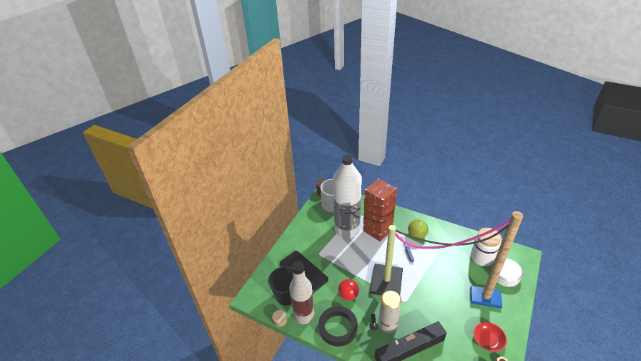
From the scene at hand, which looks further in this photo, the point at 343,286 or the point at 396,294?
the point at 343,286

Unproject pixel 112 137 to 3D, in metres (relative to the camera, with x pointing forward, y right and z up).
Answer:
(2.619, -1.287, 0.268)

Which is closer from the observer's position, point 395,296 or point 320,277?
point 395,296

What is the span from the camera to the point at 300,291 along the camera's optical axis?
1.10 metres

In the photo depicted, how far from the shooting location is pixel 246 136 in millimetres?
1316

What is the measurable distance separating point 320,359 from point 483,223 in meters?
1.34

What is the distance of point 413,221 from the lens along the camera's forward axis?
1389 millimetres

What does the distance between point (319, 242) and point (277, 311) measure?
0.29m

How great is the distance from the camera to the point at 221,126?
1188mm

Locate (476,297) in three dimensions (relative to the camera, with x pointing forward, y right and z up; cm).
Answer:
(121.8, 45.0, -33.7)

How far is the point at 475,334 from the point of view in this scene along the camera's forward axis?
1136 mm

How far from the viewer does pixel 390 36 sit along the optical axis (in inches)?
98.40

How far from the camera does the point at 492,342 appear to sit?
44.43 inches

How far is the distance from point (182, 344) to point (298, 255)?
1.17 meters

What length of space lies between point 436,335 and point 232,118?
816mm

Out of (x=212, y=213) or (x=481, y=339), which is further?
(x=212, y=213)

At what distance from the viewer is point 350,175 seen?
1.26 metres

